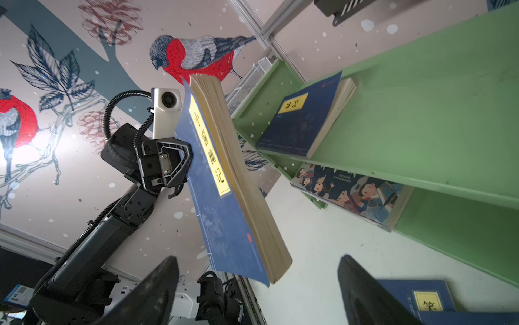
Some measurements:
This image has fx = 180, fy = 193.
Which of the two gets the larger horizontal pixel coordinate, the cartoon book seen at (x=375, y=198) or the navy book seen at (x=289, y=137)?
the cartoon book
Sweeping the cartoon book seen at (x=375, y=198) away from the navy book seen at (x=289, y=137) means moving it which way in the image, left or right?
right
